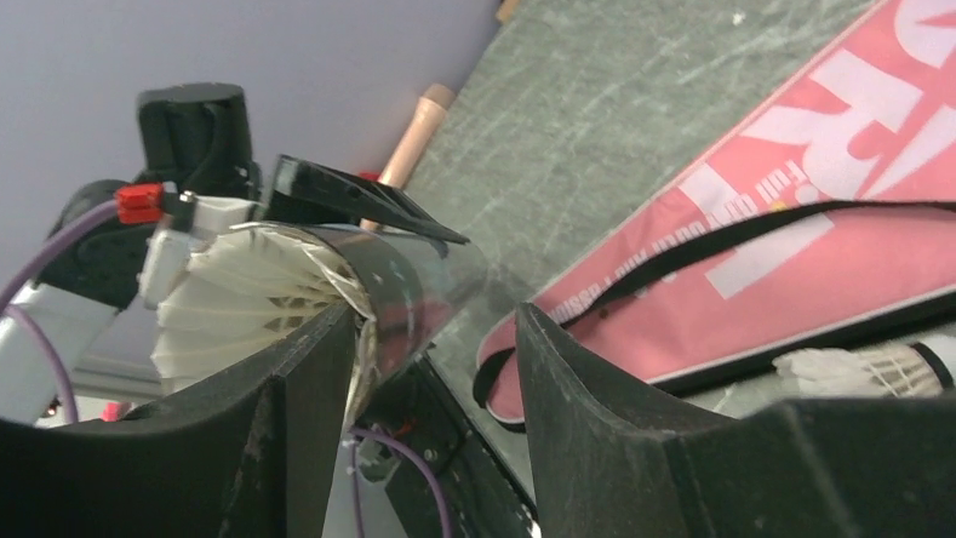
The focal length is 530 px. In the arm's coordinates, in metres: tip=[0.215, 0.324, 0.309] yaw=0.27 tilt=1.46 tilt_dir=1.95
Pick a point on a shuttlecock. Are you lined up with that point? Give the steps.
Shuttlecock: pixel (889, 368)
Where the gripper would land if it went straight down: (771, 446)
Error right in the picture ≈ 0.075 m
Error up in the picture ≈ 0.026 m
Picture right, in the arm's axes = (cos(yaw), sin(yaw)) = (cos(0.27), sin(0.27)) = (0.964, 0.267)
Picture up, in the arm's axes = (-sin(yaw), cos(yaw)) = (-0.267, 0.964)
Move = error right * picture right + error up * picture up = 0.075 * (0.964, 0.267) + 0.026 * (-0.267, 0.964) = (0.065, 0.045) m
Goal = tip + move = (0.215, 0.324) + (0.065, 0.045) = (0.280, 0.369) m
Length of the move = sqrt(0.065^2 + 0.045^2) = 0.079 m
Lined up (within 0.02 m)? 0.079 >= 0.02, so no
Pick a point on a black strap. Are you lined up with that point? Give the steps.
Black strap: pixel (736, 234)
Where the gripper would land if it went straight down: (771, 446)
Error right in the picture ≈ 0.021 m, after correcting for the viewing angle (in raw pixels, the point is left of the landing spot)
Error up in the picture ≈ 0.140 m
Picture right, in the arm's axes = (cos(yaw), sin(yaw)) = (cos(0.27), sin(0.27)) = (0.964, 0.267)
Picture up, in the arm's axes = (-sin(yaw), cos(yaw)) = (-0.267, 0.964)
Move = error right * picture right + error up * picture up = 0.021 * (0.964, 0.267) + 0.140 * (-0.267, 0.964) = (-0.017, 0.141) m
Goal = tip + move = (0.215, 0.324) + (-0.017, 0.141) = (0.198, 0.465) m
Length of the move = sqrt((-0.017)^2 + 0.141^2) = 0.142 m
Lined up (within 0.02 m)? 0.142 >= 0.02, so no
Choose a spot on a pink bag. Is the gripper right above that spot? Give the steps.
Pink bag: pixel (843, 147)
Where the gripper would land if it went straight down: (771, 446)
Error right in the picture ≈ 0.100 m
Error up in the picture ≈ 0.175 m
Picture right, in the arm's axes = (cos(yaw), sin(yaw)) = (cos(0.27), sin(0.27)) = (0.964, 0.267)
Picture up, in the arm's axes = (-sin(yaw), cos(yaw)) = (-0.267, 0.964)
Move = error right * picture right + error up * picture up = 0.100 * (0.964, 0.267) + 0.175 * (-0.267, 0.964) = (0.050, 0.195) m
Goal = tip + move = (0.215, 0.324) + (0.050, 0.195) = (0.265, 0.519) m
Length of the move = sqrt(0.050^2 + 0.195^2) = 0.201 m
Lined up (within 0.02 m)? 0.201 >= 0.02, so no
